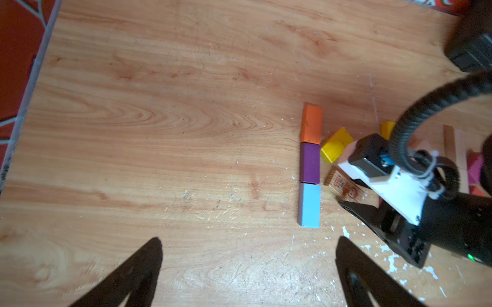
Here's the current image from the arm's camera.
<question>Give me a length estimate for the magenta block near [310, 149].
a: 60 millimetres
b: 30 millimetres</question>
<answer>a</answer>
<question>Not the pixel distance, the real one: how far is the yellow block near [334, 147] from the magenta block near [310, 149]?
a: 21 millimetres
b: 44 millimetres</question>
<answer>b</answer>
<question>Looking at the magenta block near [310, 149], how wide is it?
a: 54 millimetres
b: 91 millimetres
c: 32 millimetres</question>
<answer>c</answer>
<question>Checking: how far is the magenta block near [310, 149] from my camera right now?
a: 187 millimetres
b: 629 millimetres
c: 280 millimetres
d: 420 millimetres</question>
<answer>c</answer>
